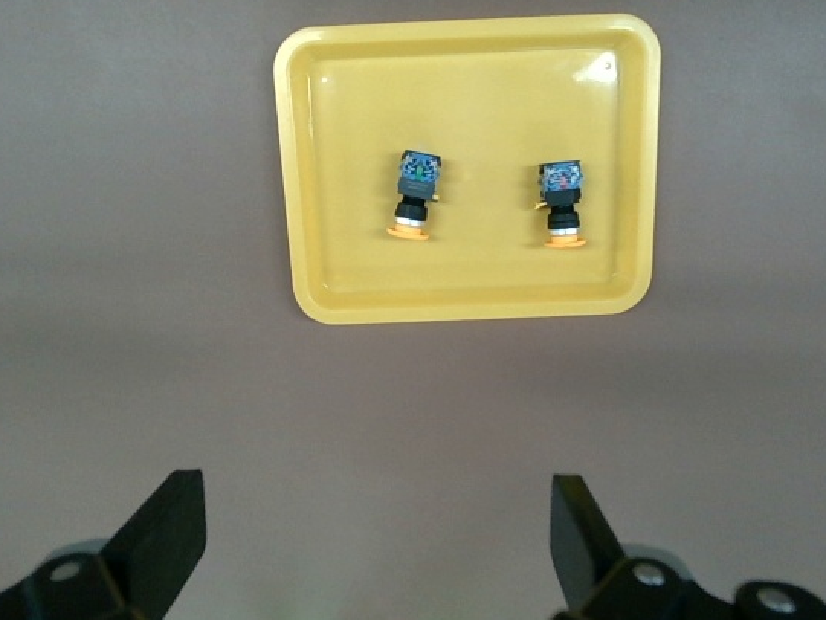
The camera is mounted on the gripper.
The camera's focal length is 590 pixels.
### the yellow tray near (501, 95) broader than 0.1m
Yes.

